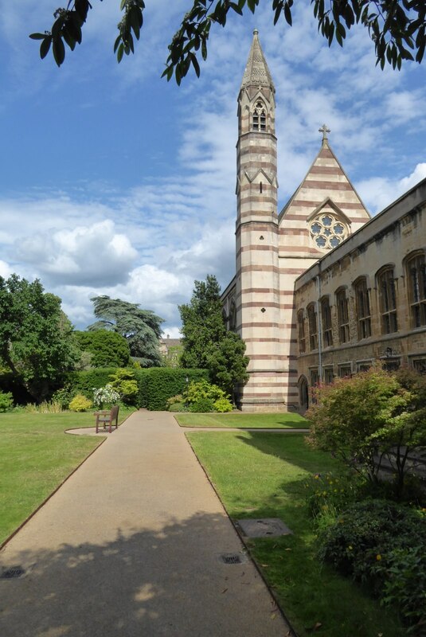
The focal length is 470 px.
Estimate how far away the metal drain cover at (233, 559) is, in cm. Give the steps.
Edge pixels: (220, 559), (243, 559)
Real size: about 27.9 cm
Size in the image = 243 - 220 = 23 px
Depth = focal length * real size / size in the image = 470 * 27.9 / 23 = 570.1 cm
